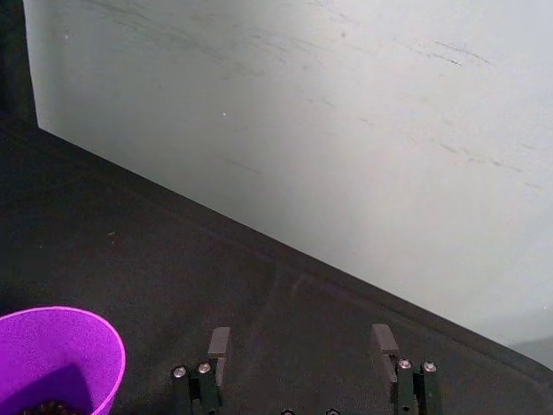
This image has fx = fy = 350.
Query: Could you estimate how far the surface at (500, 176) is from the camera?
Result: 605 millimeters
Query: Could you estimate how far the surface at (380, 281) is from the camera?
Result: 752 millimeters
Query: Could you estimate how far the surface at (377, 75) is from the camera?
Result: 606 millimeters
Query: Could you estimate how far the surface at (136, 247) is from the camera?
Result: 345 millimeters
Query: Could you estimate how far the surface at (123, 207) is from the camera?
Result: 392 millimeters
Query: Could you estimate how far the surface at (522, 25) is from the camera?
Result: 520 millimeters
